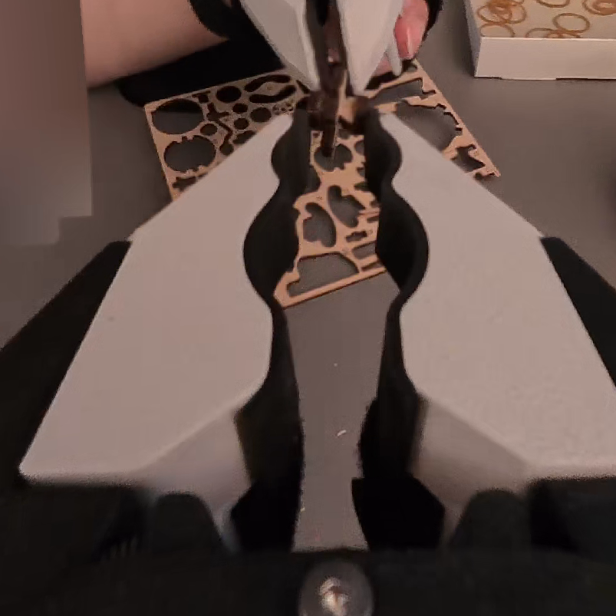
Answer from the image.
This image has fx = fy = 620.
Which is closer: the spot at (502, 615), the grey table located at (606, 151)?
The spot at (502, 615)
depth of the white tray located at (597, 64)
386 millimeters
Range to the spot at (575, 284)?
86 millimeters
